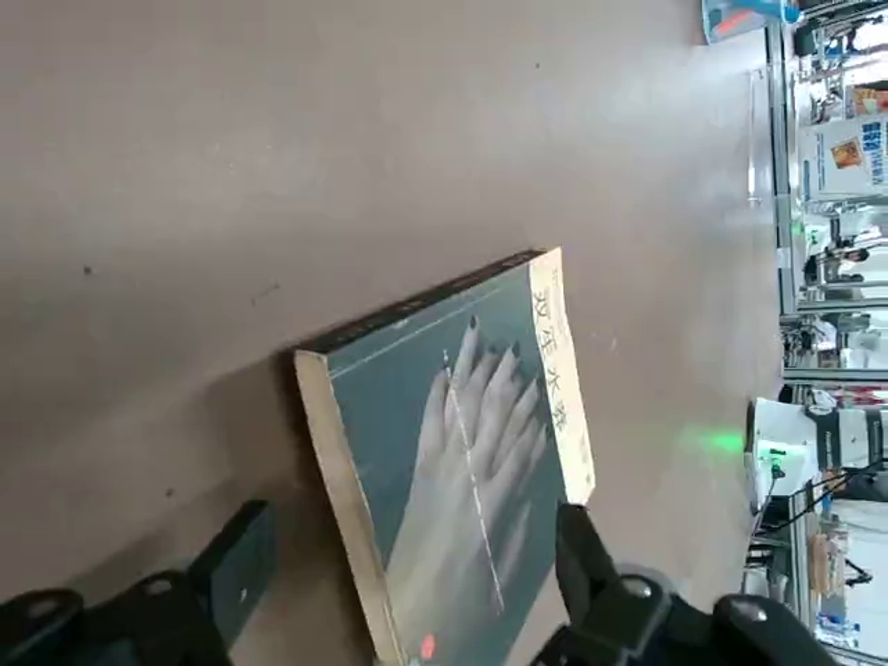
> what sideways move puts the gripper in line with the book at [441, 398], in m?
Roughly 0.005 m to the right for the book at [441, 398].
> Distance the end effector must still advance to draw even with the book at [441, 398], in m?
0.058 m along the approach axis.
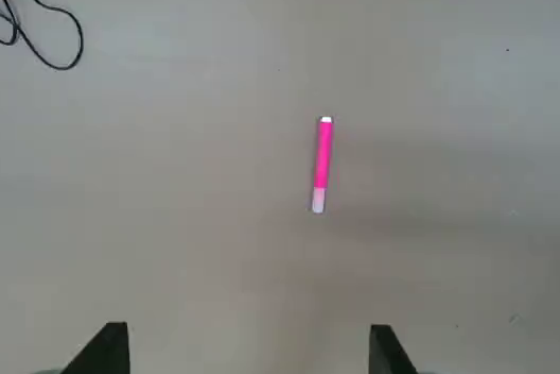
> what sideways move puts the gripper in line with the pink marker at [327, 121], in m?
Roughly 0.073 m to the right for the pink marker at [327, 121].
> Distance the end effector must still advance to draw even with the pink marker at [327, 121], in m?
0.412 m along the approach axis.
